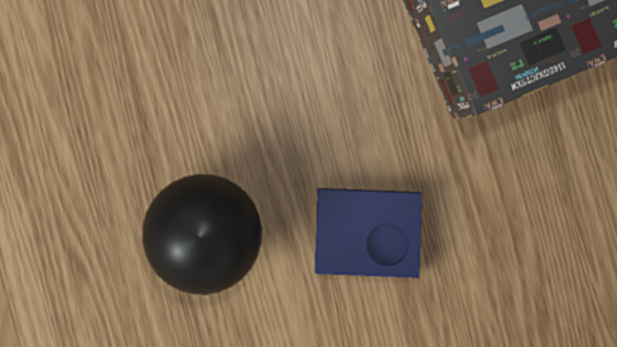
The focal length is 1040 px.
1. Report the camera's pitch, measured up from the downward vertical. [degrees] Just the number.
2
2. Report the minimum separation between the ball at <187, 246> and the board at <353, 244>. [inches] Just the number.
1.5
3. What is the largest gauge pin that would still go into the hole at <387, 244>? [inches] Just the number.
1.1
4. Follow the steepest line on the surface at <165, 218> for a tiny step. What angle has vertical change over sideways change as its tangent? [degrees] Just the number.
39
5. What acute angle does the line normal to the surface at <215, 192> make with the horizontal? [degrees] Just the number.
39
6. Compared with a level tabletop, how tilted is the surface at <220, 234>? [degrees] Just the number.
22
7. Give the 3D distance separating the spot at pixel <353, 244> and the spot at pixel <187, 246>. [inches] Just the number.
4.5
